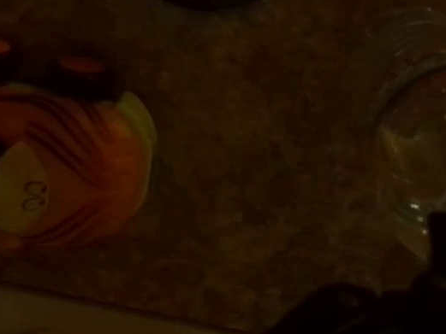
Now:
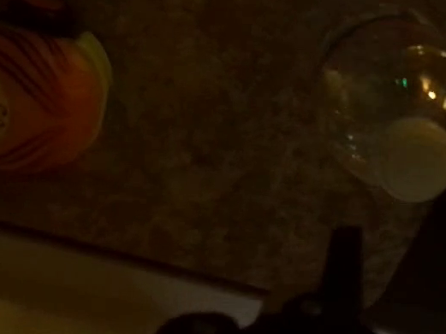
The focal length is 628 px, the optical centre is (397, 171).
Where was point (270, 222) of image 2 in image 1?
[328, 278]
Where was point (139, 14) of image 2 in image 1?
[182, 70]
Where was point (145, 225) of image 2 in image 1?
[198, 287]
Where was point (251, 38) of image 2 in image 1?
[301, 86]
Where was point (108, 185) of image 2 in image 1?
[157, 249]
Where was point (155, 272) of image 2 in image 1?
[209, 332]
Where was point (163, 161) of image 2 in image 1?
[213, 220]
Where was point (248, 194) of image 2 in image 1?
[304, 250]
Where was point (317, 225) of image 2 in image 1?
[378, 279]
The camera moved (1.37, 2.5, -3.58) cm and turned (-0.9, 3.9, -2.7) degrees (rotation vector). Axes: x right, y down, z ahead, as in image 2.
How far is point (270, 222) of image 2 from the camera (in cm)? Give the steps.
Same point in image 1: (328, 278)
Lens distortion: small
Without the rotation = (328, 278) rotated by (0.9, -3.9, 2.7) degrees = (280, 265)
Parallax in y = 265 - 222 = 43 px
Pixels from centre = 265 - 171 = 94 px
Depth = (focal length * move down - pixels from centre * move ahead) / parallax = (628 * 2.5 - 94 * (-3.58)) / 43 = (1570 - (-336.52)) / 43 = 1906.52 / 43 = 44.3 cm
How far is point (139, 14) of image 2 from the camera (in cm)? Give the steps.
Same point in image 1: (182, 70)
Lens distortion: small
Without the rotation = (182, 70) rotated by (0.9, -3.9, 2.7) degrees = (138, 46)
Parallax in y = 46 - 14 = 32 px
Pixels from centre = 46 - 171 = -125 px
Depth = (focal length * move down - pixels from centre * move ahead) / parallax = (628 * 2.5 - (-125) * (-3.58)) / 32 = (1570 - 447.5) / 32 = 1122.5 / 32 = 35.1 cm
